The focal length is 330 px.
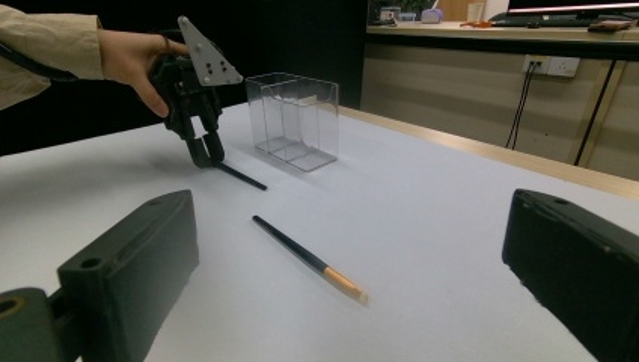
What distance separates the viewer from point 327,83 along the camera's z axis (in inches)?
16.05

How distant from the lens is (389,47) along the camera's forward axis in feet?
5.41

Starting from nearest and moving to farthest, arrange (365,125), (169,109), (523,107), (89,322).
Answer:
(89,322) → (169,109) → (365,125) → (523,107)

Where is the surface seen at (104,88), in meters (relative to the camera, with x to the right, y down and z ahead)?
(-0.581, -0.249, 0.881)

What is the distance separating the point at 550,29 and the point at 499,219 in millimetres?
1265

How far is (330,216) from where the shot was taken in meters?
0.33

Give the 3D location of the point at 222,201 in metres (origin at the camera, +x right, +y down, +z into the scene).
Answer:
(-0.107, 0.024, 0.362)

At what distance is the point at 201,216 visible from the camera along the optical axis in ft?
1.11

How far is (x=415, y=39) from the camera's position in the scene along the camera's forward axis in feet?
5.07

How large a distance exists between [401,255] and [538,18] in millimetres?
1617

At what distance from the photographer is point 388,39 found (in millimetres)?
1640

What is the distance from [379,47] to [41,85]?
1.57 meters

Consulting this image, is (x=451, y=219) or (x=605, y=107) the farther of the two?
(x=605, y=107)

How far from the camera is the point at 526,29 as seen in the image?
3.939ft

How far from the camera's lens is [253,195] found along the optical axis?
1.213 ft

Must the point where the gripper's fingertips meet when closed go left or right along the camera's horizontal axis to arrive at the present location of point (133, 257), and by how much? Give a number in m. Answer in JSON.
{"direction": "left", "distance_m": 0.044}

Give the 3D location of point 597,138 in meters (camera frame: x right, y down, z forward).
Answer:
(1.043, -0.157, 1.216)

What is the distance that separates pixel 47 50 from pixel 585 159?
1.61 meters

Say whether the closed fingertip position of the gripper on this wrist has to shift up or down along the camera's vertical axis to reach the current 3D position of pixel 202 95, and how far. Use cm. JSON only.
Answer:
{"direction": "up", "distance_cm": 11.3}

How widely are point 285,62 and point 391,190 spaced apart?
943mm

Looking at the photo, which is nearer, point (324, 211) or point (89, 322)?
point (89, 322)

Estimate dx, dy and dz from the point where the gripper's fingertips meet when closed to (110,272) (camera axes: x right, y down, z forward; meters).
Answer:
(-0.045, 0.009, -0.056)

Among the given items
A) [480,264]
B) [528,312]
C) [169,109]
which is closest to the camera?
[528,312]

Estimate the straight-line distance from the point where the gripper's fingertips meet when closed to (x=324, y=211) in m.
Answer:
0.23

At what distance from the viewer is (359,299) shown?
0.763ft

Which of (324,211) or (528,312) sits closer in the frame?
(528,312)

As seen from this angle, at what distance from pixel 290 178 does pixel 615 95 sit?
1.33 meters
